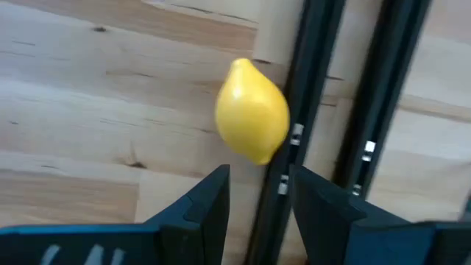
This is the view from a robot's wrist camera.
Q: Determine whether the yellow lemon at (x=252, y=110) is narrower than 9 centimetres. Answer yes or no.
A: yes
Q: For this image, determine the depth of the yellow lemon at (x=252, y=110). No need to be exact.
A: 13 centimetres
